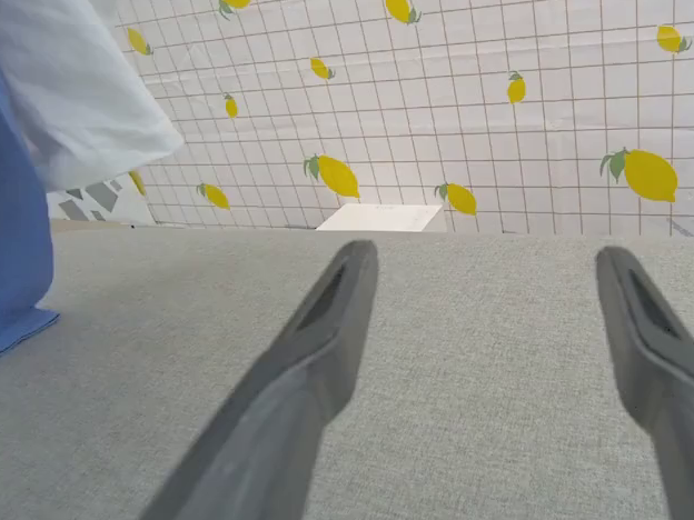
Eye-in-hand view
From where the picture was taken, pixel (181, 63) is about 44.6 inches away.
From the viewpoint, pixel (561, 230) is farther than pixel (59, 356) by approximately 19.1 inches.
In camera coordinates, the screen at (477, 55) has a depth of 32.2 inches.
The distance from the camera to pixel (264, 187) comes out to 47.6 inches.
